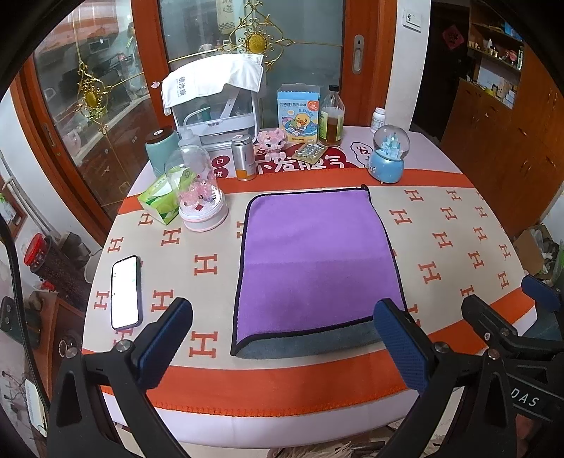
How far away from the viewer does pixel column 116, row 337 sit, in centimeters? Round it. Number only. 30
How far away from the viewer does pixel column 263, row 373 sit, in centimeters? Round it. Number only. 28
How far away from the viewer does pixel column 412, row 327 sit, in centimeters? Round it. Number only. 8
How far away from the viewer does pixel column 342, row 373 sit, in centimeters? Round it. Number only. 27
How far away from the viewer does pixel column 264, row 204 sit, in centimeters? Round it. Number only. 47
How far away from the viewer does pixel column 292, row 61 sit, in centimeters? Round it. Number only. 56
